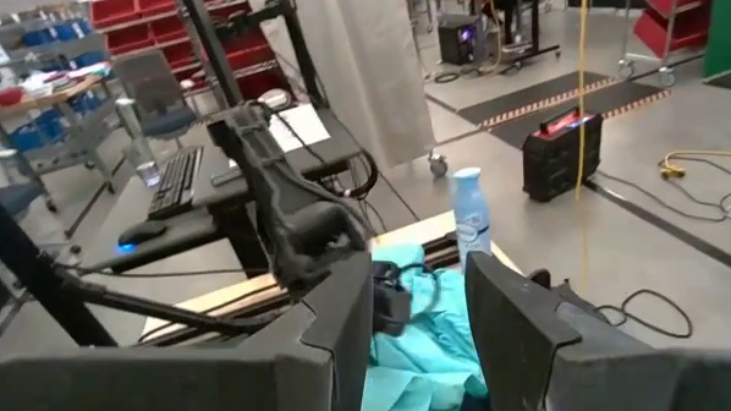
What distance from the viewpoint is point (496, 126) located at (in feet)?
10.916

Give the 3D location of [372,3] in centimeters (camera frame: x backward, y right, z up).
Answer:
(-214.6, 3.8, 110.3)

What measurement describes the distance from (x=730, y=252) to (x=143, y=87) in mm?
4628

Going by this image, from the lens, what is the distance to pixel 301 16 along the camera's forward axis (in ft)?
6.733

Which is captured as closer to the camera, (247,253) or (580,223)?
(247,253)

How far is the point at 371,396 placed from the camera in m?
0.553

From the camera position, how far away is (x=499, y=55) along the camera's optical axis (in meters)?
4.651

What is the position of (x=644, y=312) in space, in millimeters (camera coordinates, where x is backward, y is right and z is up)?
(-1590, 1157, -443)

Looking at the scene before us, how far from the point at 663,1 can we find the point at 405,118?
2475 mm

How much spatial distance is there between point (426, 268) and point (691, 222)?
1956 mm

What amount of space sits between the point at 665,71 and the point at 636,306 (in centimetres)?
264.9

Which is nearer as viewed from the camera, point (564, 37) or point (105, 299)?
point (105, 299)

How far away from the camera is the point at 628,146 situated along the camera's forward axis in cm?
266.1

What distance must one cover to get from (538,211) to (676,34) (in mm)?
2365

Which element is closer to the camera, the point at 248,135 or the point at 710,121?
the point at 248,135

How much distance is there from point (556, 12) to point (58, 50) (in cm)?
663.4

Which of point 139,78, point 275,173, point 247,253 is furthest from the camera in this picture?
point 139,78

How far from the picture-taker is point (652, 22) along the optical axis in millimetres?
3312

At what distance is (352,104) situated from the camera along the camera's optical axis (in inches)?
91.01

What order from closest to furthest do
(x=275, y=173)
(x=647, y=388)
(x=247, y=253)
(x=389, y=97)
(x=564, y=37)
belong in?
(x=647, y=388)
(x=275, y=173)
(x=247, y=253)
(x=389, y=97)
(x=564, y=37)

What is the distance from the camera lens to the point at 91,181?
422.2 centimetres

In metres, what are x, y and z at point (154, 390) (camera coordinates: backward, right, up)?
(-0.035, -0.019, -0.016)

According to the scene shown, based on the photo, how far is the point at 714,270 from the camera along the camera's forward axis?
1679mm
